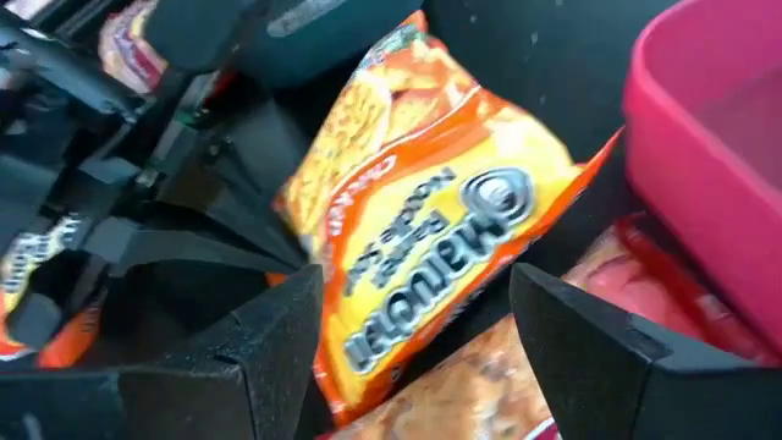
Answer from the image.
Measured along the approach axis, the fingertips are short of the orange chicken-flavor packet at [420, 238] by 40 mm.
